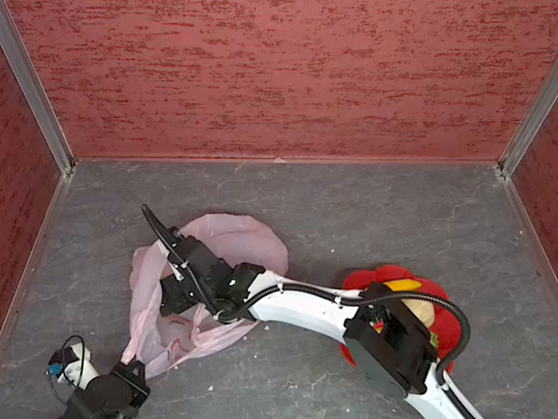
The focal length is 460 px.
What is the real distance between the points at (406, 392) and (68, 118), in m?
1.01
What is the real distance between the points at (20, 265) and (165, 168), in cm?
41.1
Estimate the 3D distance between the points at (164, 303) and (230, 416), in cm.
23.4
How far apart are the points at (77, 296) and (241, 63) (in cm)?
62.1
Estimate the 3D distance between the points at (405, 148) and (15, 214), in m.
0.98
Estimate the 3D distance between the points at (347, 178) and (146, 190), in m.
0.52
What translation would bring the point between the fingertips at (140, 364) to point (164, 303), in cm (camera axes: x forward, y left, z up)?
6.5, -2.6, 8.9
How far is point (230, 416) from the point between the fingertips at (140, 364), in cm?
19.3
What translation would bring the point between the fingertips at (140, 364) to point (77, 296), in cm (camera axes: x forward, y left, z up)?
20.9, 19.1, 7.4
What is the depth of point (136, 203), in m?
1.15
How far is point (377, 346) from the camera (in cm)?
55.8
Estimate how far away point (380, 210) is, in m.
1.15
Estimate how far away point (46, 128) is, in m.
1.18
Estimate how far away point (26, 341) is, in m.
0.92
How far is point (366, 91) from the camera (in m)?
1.10
